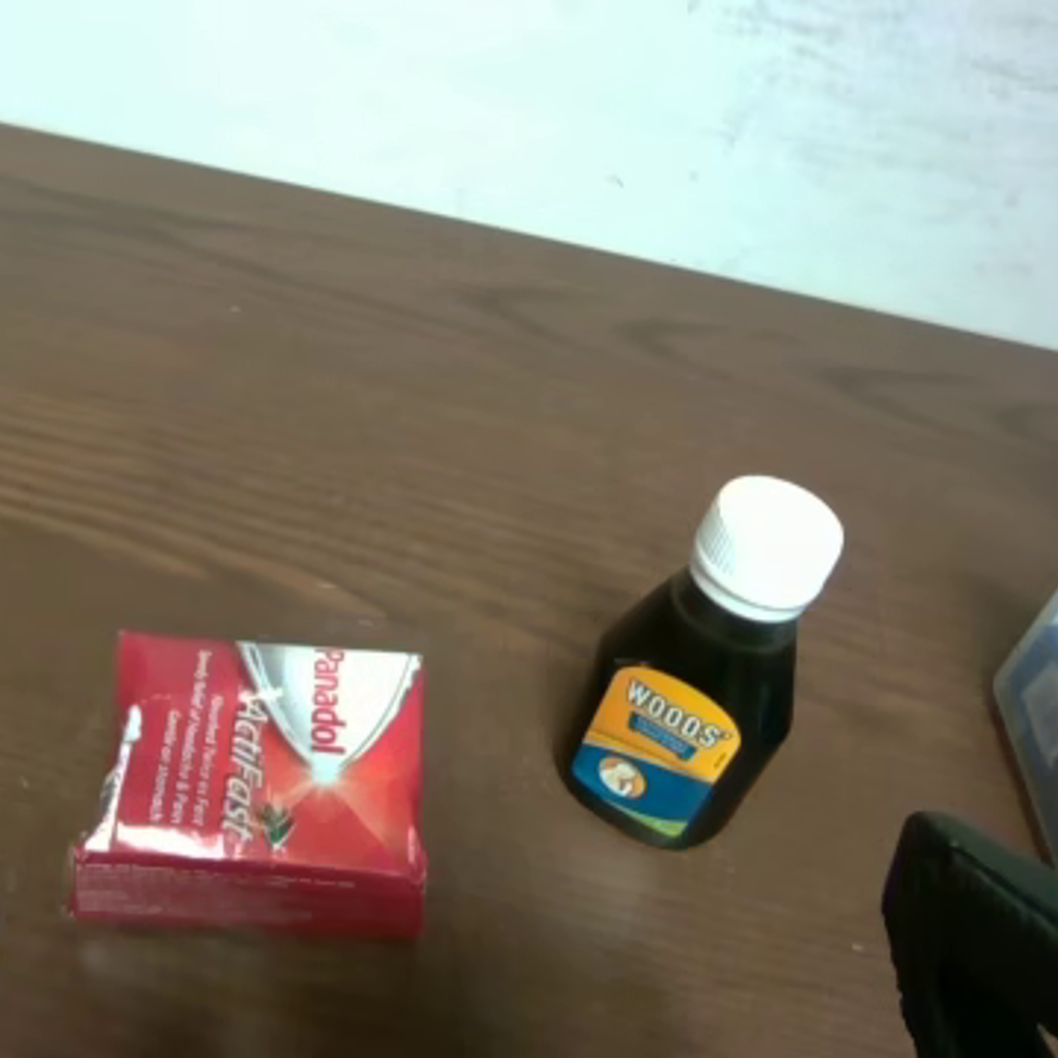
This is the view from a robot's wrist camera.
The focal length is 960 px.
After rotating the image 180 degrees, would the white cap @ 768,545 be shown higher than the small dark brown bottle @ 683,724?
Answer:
No.
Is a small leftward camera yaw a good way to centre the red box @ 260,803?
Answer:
Yes.
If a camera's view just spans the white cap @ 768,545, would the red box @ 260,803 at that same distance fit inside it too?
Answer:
No.
